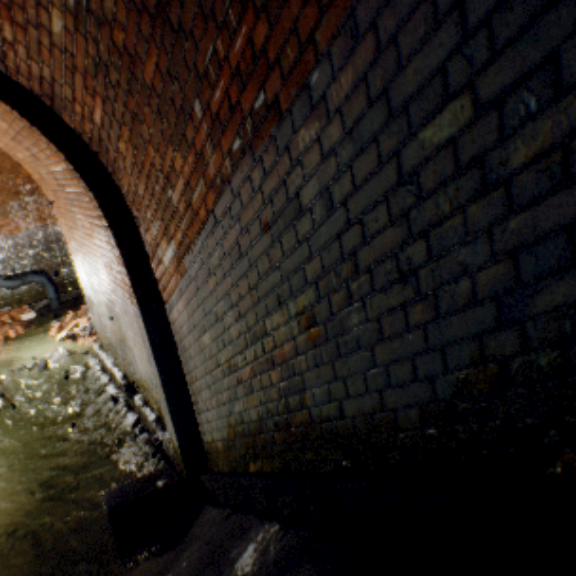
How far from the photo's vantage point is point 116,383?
28.0 feet

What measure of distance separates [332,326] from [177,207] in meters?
1.63

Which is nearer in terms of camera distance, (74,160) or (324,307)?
(324,307)

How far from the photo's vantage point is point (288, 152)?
93.2 inches

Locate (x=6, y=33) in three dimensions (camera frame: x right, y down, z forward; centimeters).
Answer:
(-179, -161, 363)

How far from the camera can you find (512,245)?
1584mm

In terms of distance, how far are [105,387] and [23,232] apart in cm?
641

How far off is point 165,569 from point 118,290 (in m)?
3.20

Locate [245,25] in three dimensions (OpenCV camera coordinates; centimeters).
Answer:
(-18, -100, 230)

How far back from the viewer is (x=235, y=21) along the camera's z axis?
2344mm

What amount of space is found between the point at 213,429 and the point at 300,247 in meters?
2.66

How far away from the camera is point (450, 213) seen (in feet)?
5.69

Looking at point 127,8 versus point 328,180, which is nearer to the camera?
point 328,180

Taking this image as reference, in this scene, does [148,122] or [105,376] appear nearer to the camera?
[148,122]

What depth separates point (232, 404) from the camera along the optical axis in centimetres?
411

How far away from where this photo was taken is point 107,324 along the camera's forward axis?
8347 millimetres

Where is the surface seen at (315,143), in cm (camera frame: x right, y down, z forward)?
(8, -52, 219)

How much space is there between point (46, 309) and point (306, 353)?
11.5 metres

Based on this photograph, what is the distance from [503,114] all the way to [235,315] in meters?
2.24

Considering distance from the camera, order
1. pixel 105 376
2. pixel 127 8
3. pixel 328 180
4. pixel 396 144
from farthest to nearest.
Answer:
pixel 105 376 → pixel 127 8 → pixel 328 180 → pixel 396 144

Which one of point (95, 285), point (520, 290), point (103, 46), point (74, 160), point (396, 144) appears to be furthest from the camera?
point (95, 285)

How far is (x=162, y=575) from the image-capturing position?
4.24 m

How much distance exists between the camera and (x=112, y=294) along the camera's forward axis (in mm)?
7037
